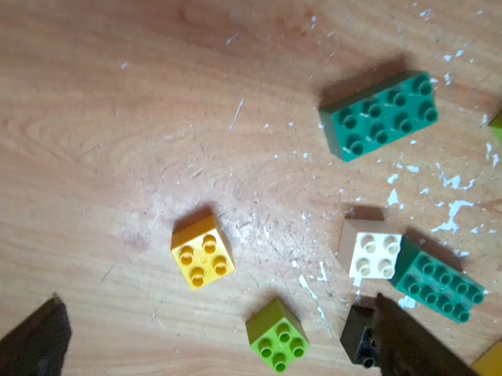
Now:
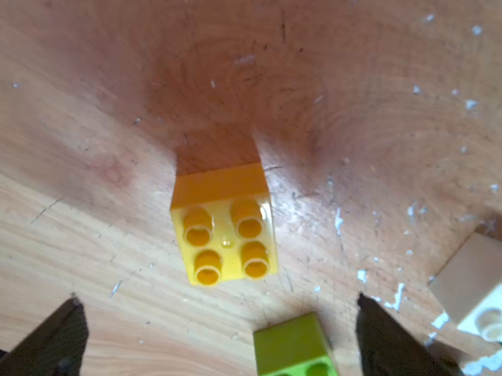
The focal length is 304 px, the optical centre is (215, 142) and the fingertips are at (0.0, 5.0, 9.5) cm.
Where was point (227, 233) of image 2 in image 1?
[202, 255]
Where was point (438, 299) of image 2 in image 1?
[340, 264]
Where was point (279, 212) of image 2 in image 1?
[233, 238]
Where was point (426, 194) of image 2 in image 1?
[306, 205]
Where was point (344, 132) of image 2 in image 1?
[249, 186]
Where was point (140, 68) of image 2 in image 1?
[142, 185]
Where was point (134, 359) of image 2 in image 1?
[176, 367]
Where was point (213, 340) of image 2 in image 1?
[222, 336]
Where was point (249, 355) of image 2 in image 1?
[246, 340]
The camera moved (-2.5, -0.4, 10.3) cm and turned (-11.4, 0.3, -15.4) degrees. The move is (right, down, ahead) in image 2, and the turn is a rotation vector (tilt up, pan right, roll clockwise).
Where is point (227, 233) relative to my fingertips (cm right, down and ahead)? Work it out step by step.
In image 1: (202, 255)
Lens distortion: small, but non-square pixels can throw off triangulation
Estimated depth: about 9.8 cm
Right of the camera = (x - centre x) * depth / focal length = (227 - 215) * 9.8 / 304 = 0.4 cm
Down from the camera = (y - centre y) * depth / focal length = (233 - 142) * 9.8 / 304 = 2.9 cm
From the fingertips = (right, down, depth) - fingertips = (0.4, 2.9, 9.8) - (0.0, 5.0, 9.5) = (0.4, -2.1, 0.3) cm
Between the fingers? no
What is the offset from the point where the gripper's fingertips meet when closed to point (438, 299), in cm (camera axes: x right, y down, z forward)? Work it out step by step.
In image 1: (340, 264)
Lens distortion: small
With the camera's turn undone = (340, 264) rotated by (11.4, -0.3, 15.4) degrees = (303, 225)
Disparity in x = 303 - 438 = -135 px
Pixels from centre = 303 - 215 = 88 px
Depth = (focal length * move right - pixels from centre * move ahead) / disparity = (304 * (-2.5) - 88 * 10.3) / (-135) = (-760 - 906.4) / (-135) = -1666.4 / (-135) = 12.3 cm
Right of the camera: about 9.0 cm
Down from the camera: about 6.0 cm
From the fingertips = (right, down, depth) - fingertips = (9.0, 6.0, 12.3) - (0.0, 5.0, 9.5) = (9.0, 1.0, 2.8) cm
Between the fingers? no
